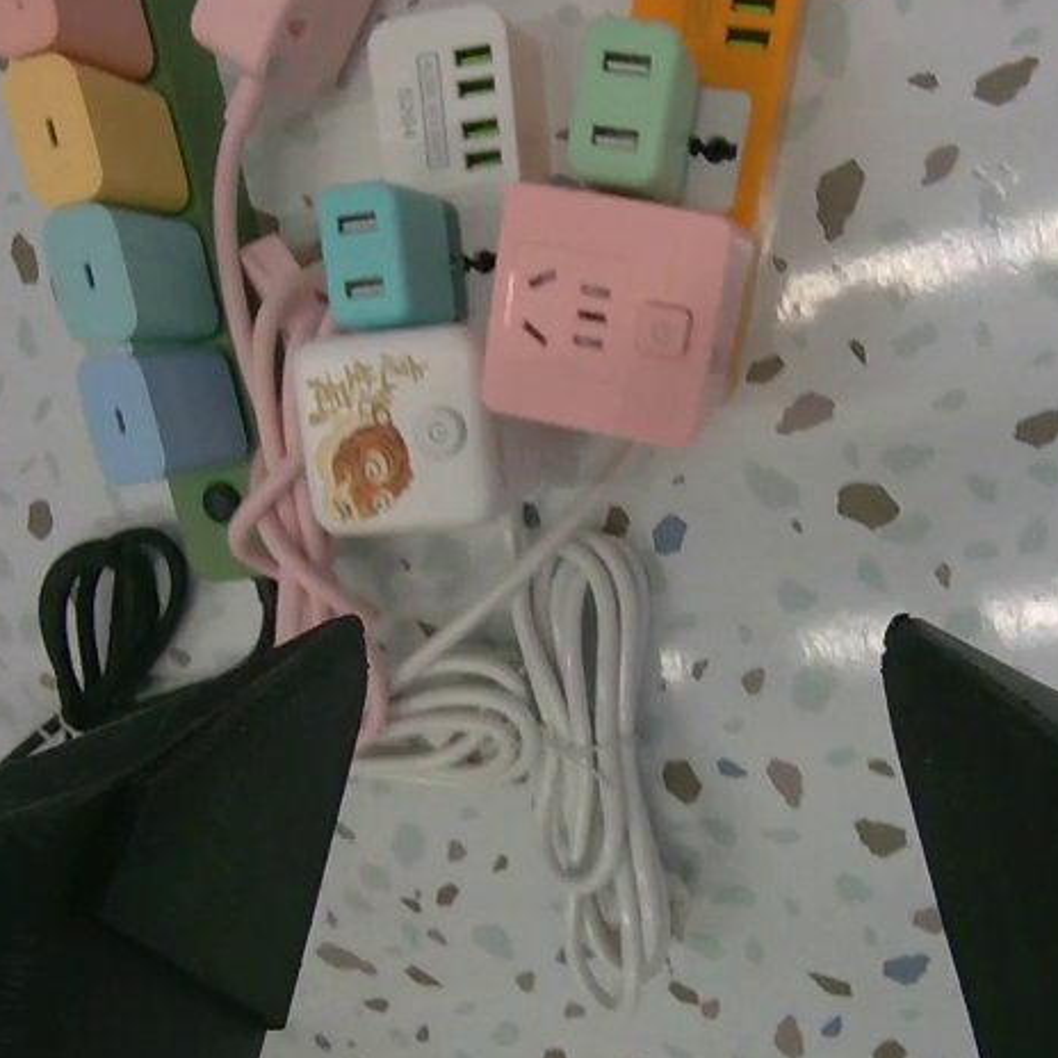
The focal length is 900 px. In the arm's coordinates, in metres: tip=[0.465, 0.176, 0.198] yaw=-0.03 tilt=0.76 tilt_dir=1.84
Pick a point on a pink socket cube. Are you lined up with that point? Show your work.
Pink socket cube: at (621, 293)
Going straight down, the gripper lands at: (762, 508)
Gap right in the picture ≈ -0.024 m
Gap up in the picture ≈ 0.065 m
Picture right, in the arm's axes = (cos(yaw), sin(yaw)) = (cos(-0.03), sin(-0.03)) = (1.000, -0.030)
Picture up, in the arm's axes = (-sin(yaw), cos(yaw)) = (0.030, 1.000)
Move = gap right * picture right + gap up * picture up = -0.024 * (1.000, -0.030) + 0.065 * (0.030, 1.000) = (-0.022, 0.066) m
Goal = tip + move = (0.465, 0.176) + (-0.022, 0.066) = (0.443, 0.242) m
Length of the move = sqrt((-0.022)^2 + 0.066^2) = 0.070 m
Lined up (within 0.02 m)? 0.070 >= 0.02, so no
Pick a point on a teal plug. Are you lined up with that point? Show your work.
Teal plug: at (630, 131)
Going straight down, the gripper lands at: (762, 508)
Gap right in the picture ≈ -0.025 m
Gap up in the picture ≈ 0.106 m
Picture right, in the arm's axes = (cos(yaw), sin(yaw)) = (cos(-0.03), sin(-0.03)) = (1.000, -0.030)
Picture up, in the arm's axes = (-sin(yaw), cos(yaw)) = (0.030, 1.000)
Move = gap right * picture right + gap up * picture up = -0.025 * (1.000, -0.030) + 0.106 * (0.030, 1.000) = (-0.022, 0.107) m
Goal = tip + move = (0.465, 0.176) + (-0.022, 0.107) = (0.443, 0.283) m
Length of the move = sqrt((-0.022)^2 + 0.107^2) = 0.109 m
Lined up (within 0.02 m)? 0.109 >= 0.02, so no
